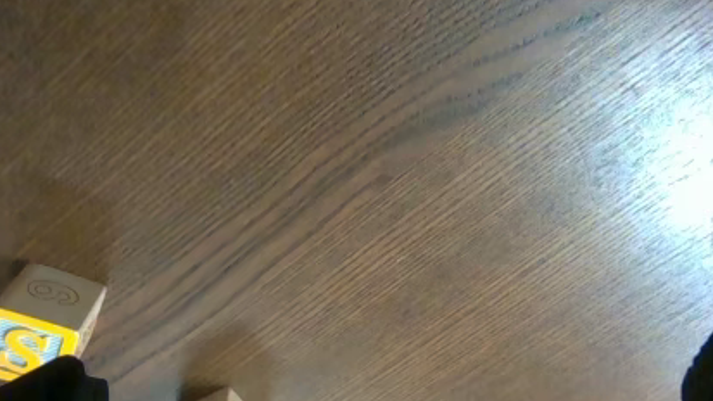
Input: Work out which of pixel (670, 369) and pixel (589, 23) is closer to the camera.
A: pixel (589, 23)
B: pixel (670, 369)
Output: A
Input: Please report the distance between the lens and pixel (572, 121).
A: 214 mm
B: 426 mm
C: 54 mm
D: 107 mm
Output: A
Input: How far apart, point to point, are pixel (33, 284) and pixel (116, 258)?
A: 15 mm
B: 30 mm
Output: B
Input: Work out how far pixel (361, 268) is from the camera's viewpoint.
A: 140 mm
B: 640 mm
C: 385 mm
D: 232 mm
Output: D
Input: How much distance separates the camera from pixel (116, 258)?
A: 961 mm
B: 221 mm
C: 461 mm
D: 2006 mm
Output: B
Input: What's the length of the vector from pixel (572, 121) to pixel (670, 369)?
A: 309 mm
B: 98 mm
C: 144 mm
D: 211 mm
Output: C
